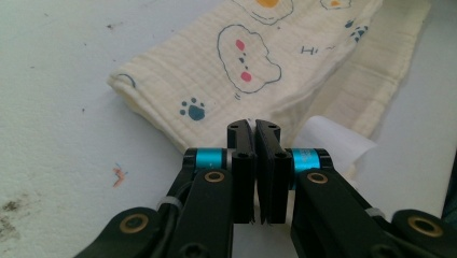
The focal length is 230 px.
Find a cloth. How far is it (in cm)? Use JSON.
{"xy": [243, 59], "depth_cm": 17.8}
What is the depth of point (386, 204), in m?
0.129
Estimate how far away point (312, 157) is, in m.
0.083
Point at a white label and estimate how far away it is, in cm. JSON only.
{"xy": [329, 133], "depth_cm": 14.1}
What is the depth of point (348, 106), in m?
0.165
